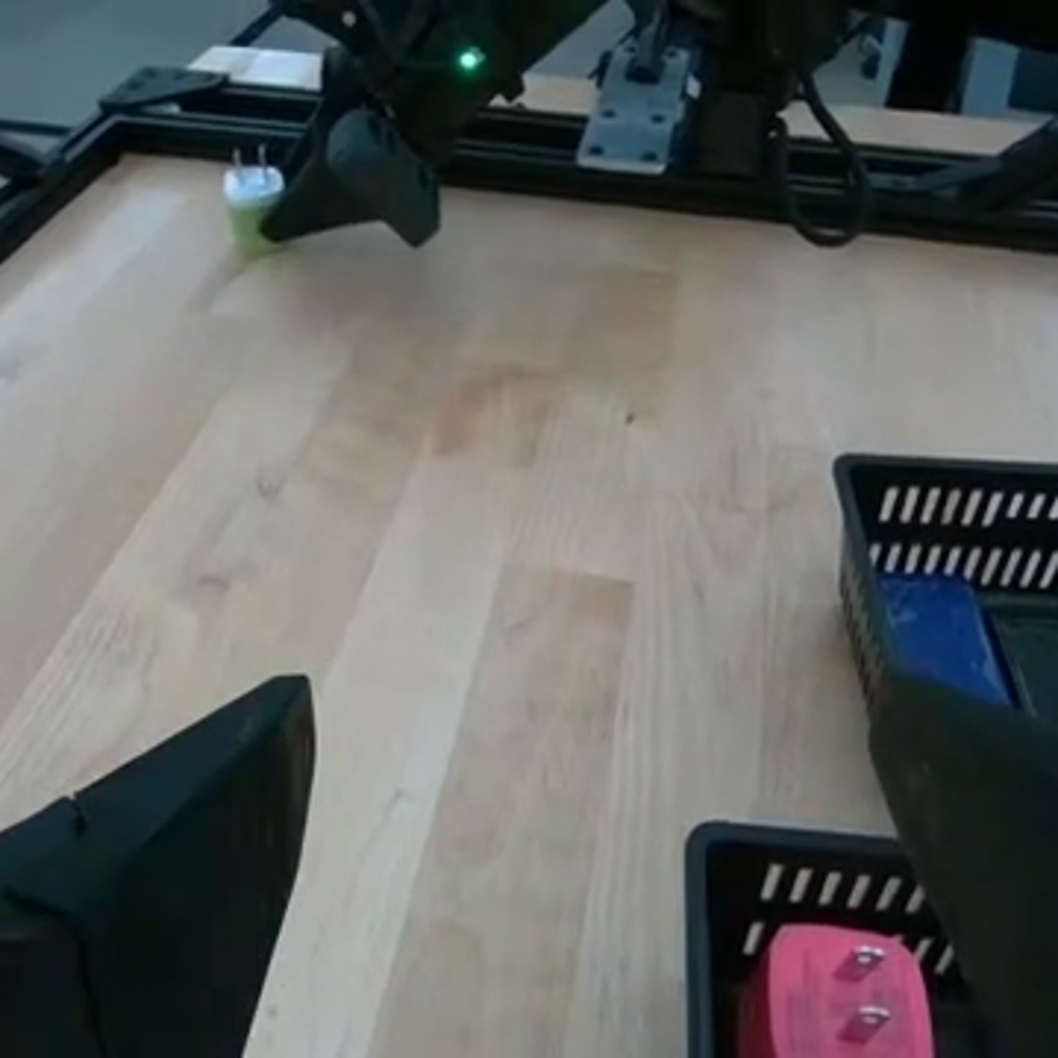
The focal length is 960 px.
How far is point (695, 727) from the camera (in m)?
0.299
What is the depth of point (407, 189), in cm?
42.4
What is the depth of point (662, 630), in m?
0.327
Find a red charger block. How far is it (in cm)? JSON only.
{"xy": [836, 1003], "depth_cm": 20.4}
